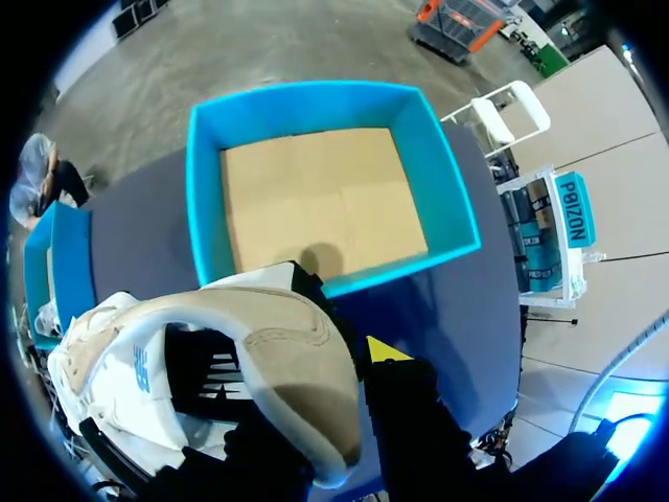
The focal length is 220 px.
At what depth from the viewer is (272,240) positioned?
349 mm

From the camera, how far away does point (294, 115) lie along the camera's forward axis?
0.310 metres

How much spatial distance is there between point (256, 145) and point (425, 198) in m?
0.335

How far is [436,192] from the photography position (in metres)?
0.355

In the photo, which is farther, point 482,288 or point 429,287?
point 482,288

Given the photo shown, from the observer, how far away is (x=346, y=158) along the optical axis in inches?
15.49

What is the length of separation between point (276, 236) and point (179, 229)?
0.631ft

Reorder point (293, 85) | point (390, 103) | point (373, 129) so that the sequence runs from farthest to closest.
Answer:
point (373, 129)
point (390, 103)
point (293, 85)

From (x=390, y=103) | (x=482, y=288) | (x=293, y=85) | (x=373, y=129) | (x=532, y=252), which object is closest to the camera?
(x=293, y=85)

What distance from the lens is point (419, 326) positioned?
41.0 cm

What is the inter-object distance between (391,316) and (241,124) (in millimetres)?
432

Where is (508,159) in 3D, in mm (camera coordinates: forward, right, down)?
(1239, 1224, -749)

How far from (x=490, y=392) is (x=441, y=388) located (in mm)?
230

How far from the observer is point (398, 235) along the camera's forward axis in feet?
1.337

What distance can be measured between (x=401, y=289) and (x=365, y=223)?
0.141 metres

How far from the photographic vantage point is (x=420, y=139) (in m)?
0.344

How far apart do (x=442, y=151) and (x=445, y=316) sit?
327 mm

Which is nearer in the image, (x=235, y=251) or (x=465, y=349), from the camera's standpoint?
(x=235, y=251)

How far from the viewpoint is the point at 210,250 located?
0.232 m

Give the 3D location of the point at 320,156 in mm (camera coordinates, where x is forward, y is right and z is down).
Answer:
(380, -54, -189)

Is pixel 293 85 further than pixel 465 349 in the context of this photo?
No

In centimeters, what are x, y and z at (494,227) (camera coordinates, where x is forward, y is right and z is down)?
(49.1, 38.9, -7.9)

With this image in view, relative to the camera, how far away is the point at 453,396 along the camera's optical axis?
1.391 ft
